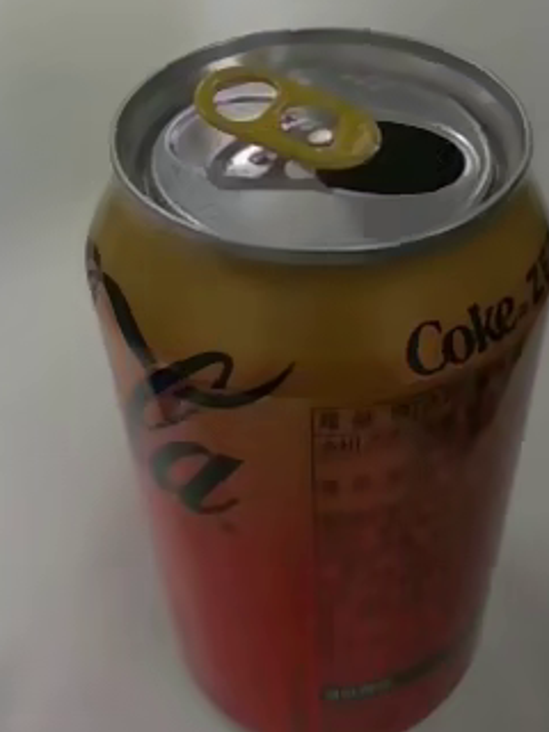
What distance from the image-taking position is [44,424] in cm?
24.8

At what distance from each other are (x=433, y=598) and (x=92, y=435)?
4.84 inches

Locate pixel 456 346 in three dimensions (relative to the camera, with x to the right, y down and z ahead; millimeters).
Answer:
(22, -2, 107)

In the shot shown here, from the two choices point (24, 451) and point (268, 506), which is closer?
point (268, 506)

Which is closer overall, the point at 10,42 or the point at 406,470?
the point at 406,470

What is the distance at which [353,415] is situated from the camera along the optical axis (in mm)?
108

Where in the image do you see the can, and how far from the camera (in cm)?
(321,378), 10.5 cm

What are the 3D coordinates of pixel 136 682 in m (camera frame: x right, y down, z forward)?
(-0.029, 0.066, 0.198)

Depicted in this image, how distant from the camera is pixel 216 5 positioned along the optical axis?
430 millimetres

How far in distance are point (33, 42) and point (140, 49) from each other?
0.052 metres

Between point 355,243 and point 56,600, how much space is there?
0.141 m

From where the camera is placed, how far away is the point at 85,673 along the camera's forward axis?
200mm

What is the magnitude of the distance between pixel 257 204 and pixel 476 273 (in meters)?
0.028

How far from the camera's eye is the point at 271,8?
0.426 m

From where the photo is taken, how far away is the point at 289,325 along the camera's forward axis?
0.336 ft

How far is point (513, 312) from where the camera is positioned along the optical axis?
0.111 metres

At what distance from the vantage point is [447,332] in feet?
0.346

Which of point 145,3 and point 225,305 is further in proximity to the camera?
point 145,3
